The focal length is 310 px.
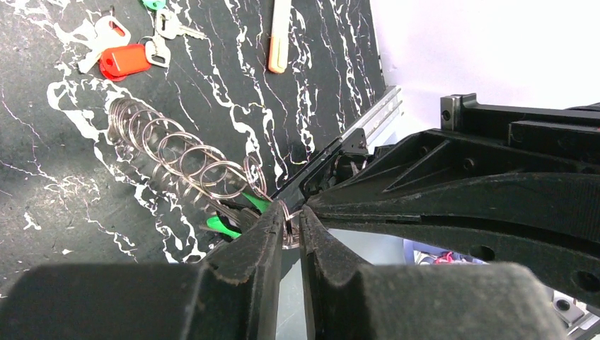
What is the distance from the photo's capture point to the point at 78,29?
0.24m

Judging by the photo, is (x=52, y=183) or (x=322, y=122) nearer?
(x=52, y=183)

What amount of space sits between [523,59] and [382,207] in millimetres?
561

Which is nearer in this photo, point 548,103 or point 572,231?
point 572,231

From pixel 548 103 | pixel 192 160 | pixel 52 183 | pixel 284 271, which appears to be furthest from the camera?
pixel 548 103

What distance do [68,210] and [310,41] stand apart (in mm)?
369

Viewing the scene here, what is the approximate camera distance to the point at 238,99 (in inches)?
14.24

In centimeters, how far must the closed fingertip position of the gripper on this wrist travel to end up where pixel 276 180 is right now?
27.8

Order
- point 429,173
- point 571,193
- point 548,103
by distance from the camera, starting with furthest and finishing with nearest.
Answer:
point 548,103 > point 429,173 > point 571,193

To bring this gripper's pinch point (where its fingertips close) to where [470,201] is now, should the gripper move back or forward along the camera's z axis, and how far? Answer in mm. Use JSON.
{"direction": "back", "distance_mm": 26}

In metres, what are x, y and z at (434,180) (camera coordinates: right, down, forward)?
(0.069, 0.004, 0.151)

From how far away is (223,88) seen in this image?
0.34 m

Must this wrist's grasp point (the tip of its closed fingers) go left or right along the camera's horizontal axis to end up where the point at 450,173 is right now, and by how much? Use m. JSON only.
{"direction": "right", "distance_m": 0.080}

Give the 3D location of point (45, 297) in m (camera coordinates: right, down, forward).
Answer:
(-0.026, 0.013, 0.031)

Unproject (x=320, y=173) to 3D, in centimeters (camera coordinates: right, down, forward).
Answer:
(4.1, 0.0, 49.4)

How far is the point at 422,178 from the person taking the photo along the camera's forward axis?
0.15 meters

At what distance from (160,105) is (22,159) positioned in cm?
11.4

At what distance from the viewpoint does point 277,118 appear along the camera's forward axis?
16.31 inches

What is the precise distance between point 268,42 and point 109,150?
23.1 cm

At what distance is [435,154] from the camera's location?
15.5cm

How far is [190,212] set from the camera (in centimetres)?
33.0

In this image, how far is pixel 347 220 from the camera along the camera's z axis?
15.1 centimetres

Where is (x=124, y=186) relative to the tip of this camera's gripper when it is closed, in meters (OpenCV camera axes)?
(-0.151, -0.005, 0.126)

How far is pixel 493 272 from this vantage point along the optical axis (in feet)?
0.11

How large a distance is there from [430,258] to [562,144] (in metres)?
0.78

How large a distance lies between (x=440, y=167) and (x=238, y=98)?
26.4cm
